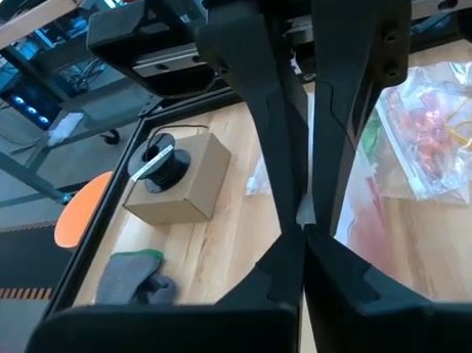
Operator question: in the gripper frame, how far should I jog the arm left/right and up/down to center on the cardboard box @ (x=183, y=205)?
Left: 11.5 centimetres, then down: 9.9 centimetres.

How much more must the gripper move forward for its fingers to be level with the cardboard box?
~25.6 centimetres.

